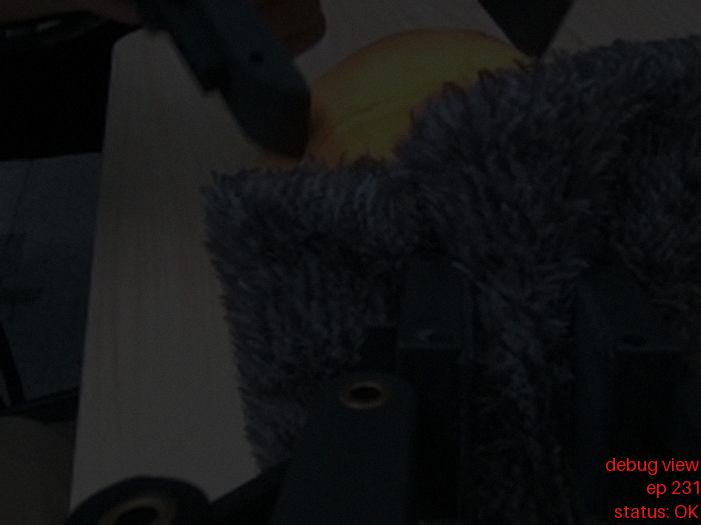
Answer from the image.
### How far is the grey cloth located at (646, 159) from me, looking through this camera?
8.5 cm

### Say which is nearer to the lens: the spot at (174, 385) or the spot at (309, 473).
the spot at (309, 473)

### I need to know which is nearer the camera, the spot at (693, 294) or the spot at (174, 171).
the spot at (693, 294)

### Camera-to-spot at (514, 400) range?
8.3 cm

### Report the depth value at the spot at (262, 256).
8.9 cm

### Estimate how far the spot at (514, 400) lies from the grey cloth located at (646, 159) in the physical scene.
3.8 cm

